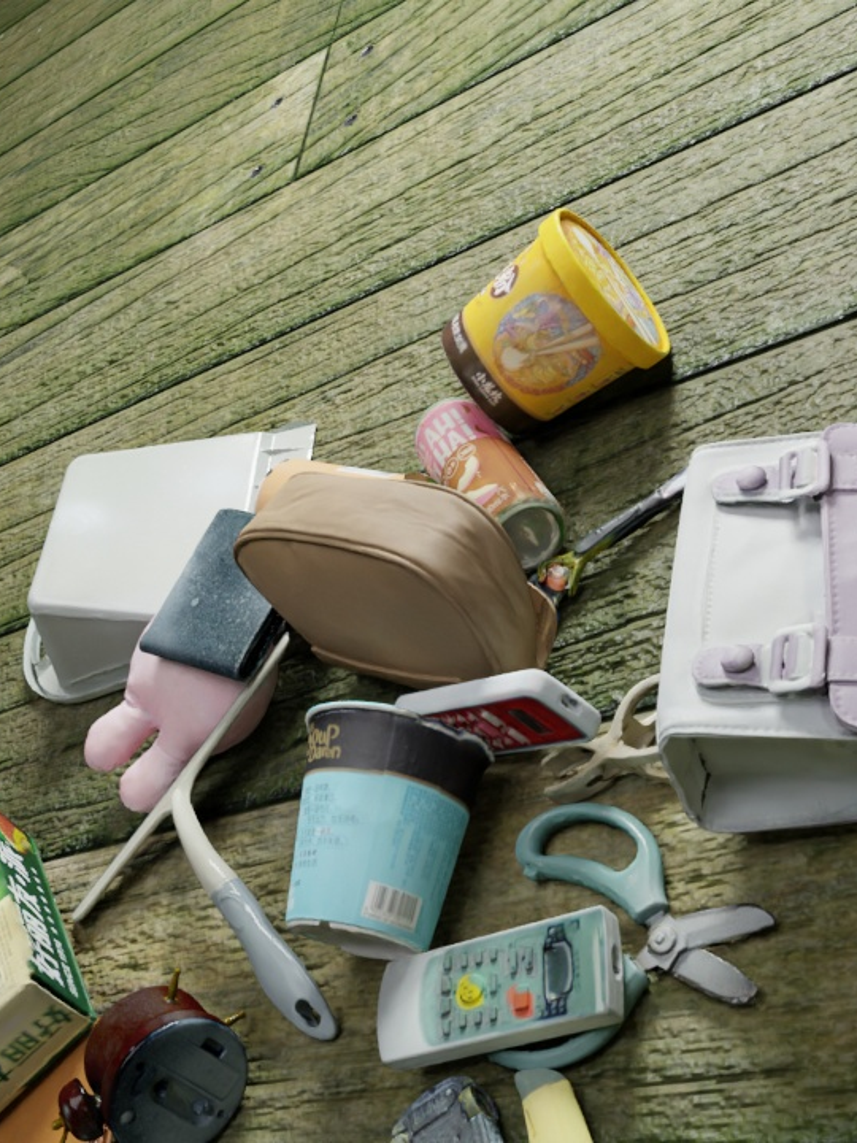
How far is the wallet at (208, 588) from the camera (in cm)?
98.7
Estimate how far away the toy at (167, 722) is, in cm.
101.5
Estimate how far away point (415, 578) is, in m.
0.833
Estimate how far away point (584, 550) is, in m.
0.874
